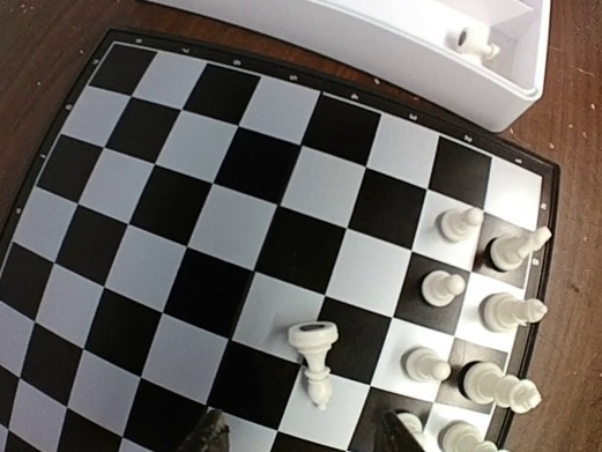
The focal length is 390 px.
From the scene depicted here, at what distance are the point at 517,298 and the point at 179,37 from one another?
22.2 centimetres

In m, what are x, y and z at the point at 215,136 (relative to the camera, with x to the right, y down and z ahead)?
(-0.041, -0.043, 0.182)

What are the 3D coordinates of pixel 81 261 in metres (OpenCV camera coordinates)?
(-0.105, 0.017, 0.165)

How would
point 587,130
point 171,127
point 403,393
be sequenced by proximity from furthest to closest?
1. point 587,130
2. point 171,127
3. point 403,393

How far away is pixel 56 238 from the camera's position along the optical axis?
16.7cm

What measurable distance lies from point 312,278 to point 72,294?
0.374 ft

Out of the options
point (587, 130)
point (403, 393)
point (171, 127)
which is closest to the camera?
point (403, 393)

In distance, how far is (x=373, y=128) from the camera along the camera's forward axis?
0.19 metres

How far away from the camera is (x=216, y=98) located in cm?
18.7

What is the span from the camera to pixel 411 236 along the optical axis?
174 mm

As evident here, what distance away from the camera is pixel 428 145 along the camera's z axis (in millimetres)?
185

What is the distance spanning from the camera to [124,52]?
0.19 m

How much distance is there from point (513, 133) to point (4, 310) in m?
0.30

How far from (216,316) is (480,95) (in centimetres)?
17.1

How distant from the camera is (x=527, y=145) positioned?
207 millimetres

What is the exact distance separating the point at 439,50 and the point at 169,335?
7.29 inches

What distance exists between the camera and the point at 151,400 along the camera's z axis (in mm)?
152

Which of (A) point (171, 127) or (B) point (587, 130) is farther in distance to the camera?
(B) point (587, 130)

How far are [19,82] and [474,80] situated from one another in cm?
28.3

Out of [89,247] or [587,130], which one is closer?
[89,247]

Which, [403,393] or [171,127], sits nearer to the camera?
[403,393]

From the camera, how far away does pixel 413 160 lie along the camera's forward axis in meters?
0.18

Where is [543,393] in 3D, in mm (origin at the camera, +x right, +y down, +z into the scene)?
(134, 92, 173)
